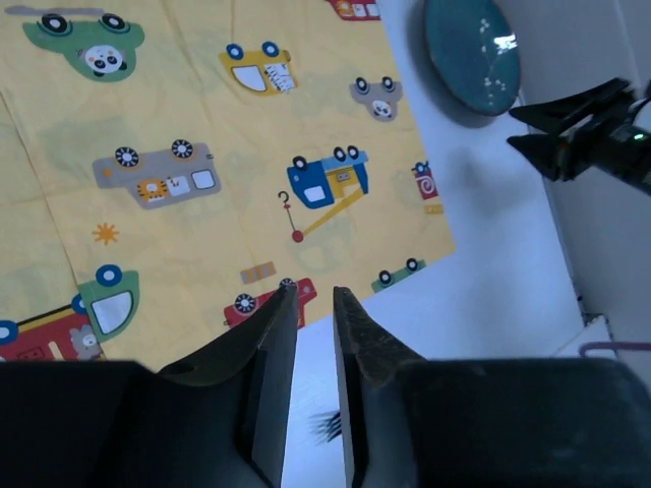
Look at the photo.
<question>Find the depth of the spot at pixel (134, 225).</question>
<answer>34.2 centimeters</answer>
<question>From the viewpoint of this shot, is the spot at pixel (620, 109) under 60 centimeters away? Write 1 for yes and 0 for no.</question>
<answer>1</answer>
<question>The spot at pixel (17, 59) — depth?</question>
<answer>31.2 centimeters</answer>
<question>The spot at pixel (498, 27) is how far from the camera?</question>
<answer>63.8 centimeters</answer>
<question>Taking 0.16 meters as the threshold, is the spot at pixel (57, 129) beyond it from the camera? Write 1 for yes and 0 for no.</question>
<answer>1</answer>
